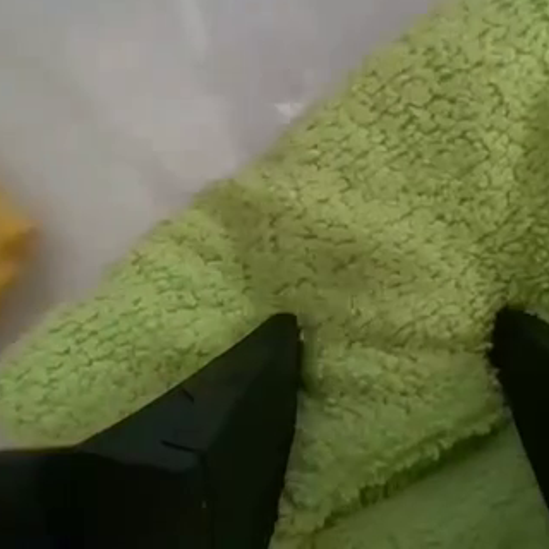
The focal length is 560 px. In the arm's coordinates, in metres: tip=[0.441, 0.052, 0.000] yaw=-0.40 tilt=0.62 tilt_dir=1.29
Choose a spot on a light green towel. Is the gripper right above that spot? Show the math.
Light green towel: pixel (482, 225)
Going straight down, the gripper lands at: (405, 336)
Offset right in the picture ~ 0.015 m
Offset up in the picture ~ 0.019 m
Picture right, in the arm's axes = (cos(yaw), sin(yaw)) = (cos(-0.40), sin(-0.40)) = (0.921, -0.389)
Picture up, in the arm's axes = (-sin(yaw), cos(yaw)) = (0.389, 0.921)
Move = offset right * picture right + offset up * picture up = 0.015 * (0.921, -0.389) + 0.019 * (0.389, 0.921) = (0.021, 0.012) m
New position = tip + move = (0.441, 0.052) + (0.021, 0.012) = (0.462, 0.064) m
Distance to move = sqrt(0.021**2 + 0.012**2) = 0.024 m
Lined up (within 0.02 m)? 0.024 >= 0.02, so no
